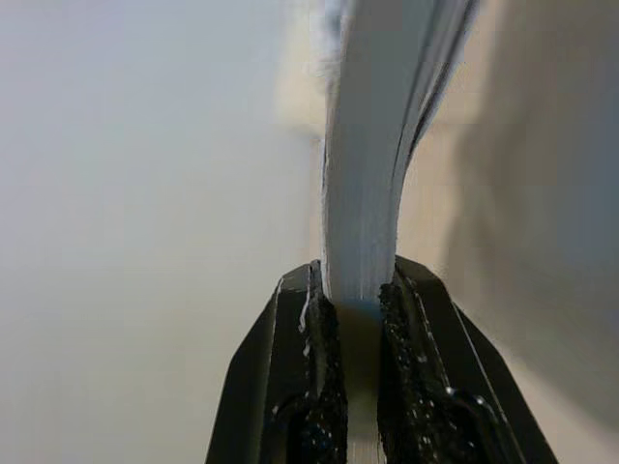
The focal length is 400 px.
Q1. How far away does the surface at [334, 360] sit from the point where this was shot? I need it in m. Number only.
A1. 0.064

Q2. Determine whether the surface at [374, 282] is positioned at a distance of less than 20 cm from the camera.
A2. yes

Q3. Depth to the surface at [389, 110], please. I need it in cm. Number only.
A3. 6.1

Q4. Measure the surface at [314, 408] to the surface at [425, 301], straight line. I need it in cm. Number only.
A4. 2.6

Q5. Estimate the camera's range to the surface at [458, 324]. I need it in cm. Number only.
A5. 6.7

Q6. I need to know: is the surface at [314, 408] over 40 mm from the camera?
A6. yes

